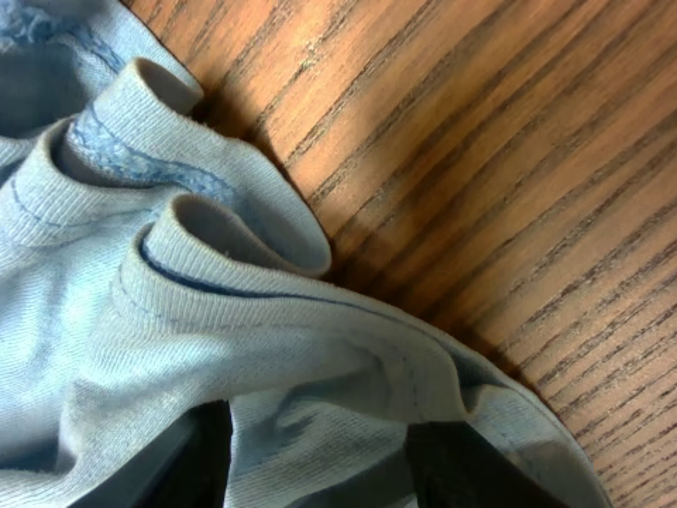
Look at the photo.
my fingertips and the fabric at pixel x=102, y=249: how far apart? No need to be exact.

6 cm

